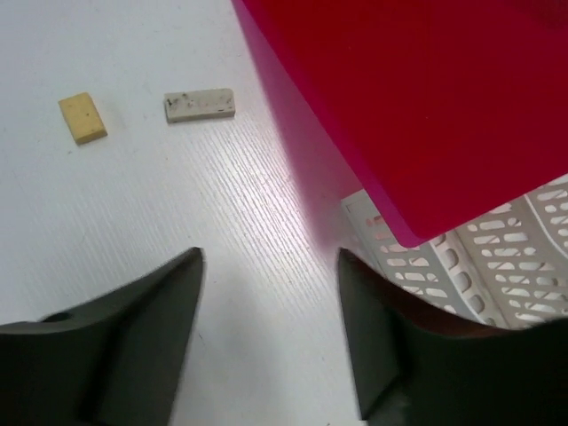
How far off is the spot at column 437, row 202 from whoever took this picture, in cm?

20.2

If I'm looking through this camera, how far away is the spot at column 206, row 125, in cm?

28.7

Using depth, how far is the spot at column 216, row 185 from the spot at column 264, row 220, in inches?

1.9

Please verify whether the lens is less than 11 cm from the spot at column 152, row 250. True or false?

false

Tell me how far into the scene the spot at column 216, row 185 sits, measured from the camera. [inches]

11.1

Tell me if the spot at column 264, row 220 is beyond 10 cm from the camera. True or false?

true

